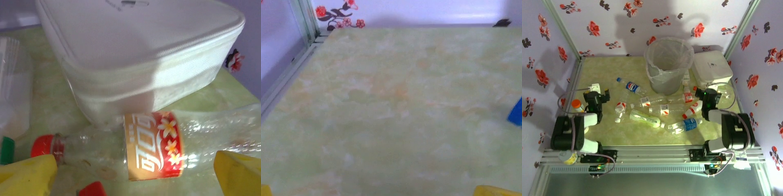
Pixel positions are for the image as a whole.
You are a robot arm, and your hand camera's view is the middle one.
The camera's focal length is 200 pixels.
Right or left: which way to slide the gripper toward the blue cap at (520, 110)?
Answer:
I'd say right.
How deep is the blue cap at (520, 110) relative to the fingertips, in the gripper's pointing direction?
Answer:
10.1 centimetres along the approach axis.
